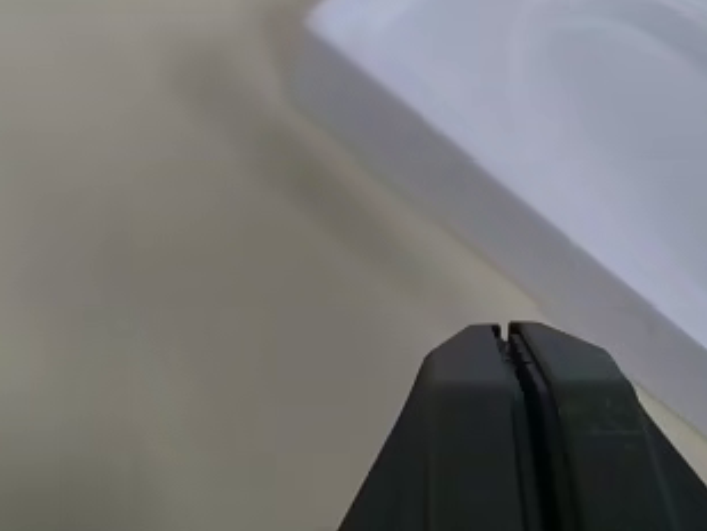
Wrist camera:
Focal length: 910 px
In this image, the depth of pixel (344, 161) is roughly 15.0 cm.
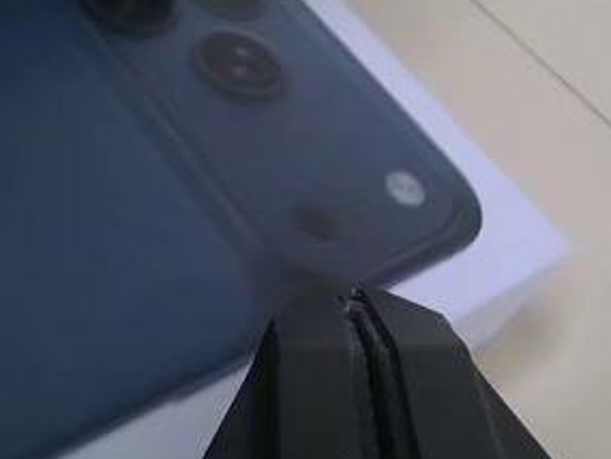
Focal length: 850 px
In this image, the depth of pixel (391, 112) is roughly 14.6 cm.
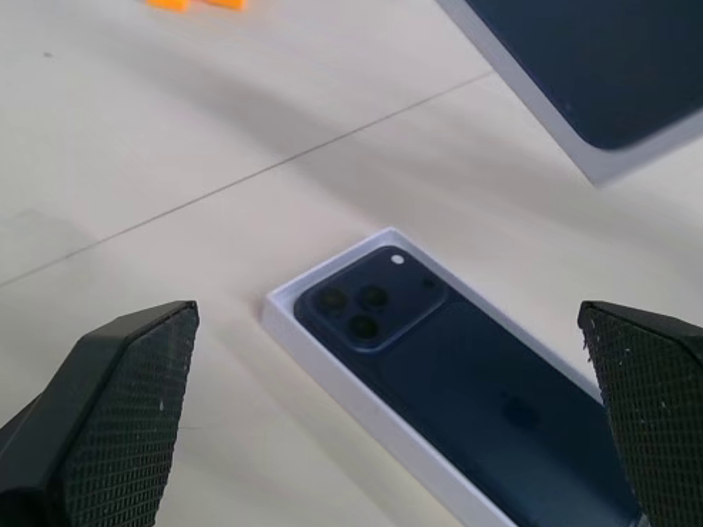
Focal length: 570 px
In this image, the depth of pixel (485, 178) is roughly 37.5 cm.
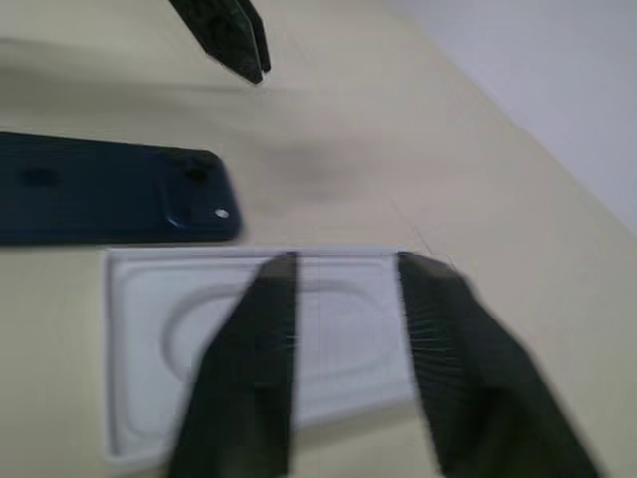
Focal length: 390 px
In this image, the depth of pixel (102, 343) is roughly 15.4 cm.
